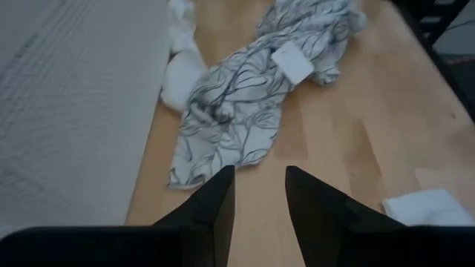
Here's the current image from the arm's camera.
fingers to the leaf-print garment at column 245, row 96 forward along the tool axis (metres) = 0.197
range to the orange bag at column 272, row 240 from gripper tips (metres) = no orange bag in this image
